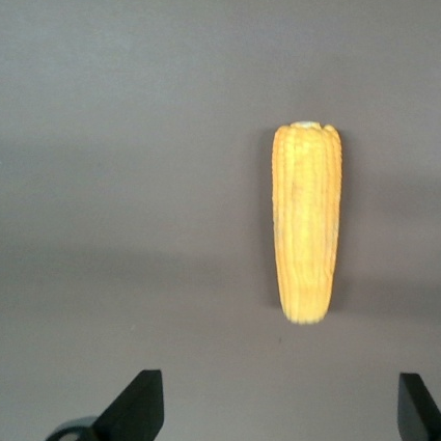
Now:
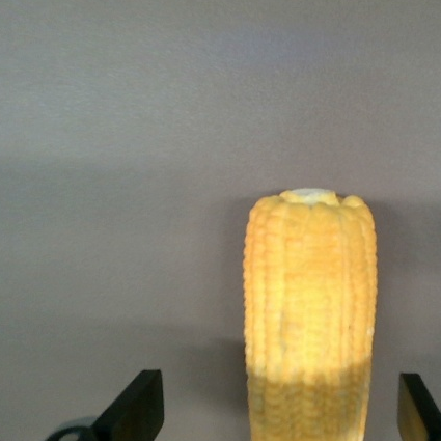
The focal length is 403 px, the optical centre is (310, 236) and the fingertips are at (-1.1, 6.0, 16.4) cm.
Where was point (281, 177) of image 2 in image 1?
[290, 116]
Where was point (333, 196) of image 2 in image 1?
[318, 124]
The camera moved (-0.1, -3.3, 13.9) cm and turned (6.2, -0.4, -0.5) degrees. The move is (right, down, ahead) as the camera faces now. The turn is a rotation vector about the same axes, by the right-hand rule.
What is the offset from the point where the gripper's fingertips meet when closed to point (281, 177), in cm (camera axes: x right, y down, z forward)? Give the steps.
Same point in image 1: (290, 116)
Lens distortion: small, but the point shifts too little to triangulate reliably
Depth ≈ 17.5 cm
Right of the camera = (x - centre x) * depth / focal length = (281 - 310) * 17.5 / 403 = -1.3 cm
Down from the camera = (y - centre y) * depth / focal length = (177 - 236) * 17.5 / 403 = -2.6 cm
From the fingertips = (right, down, depth) - fingertips = (-1.3, -2.6, 17.5) - (-1.1, 6.0, 16.4) = (-0.2, -8.6, 1.1) cm
Between the fingers? no
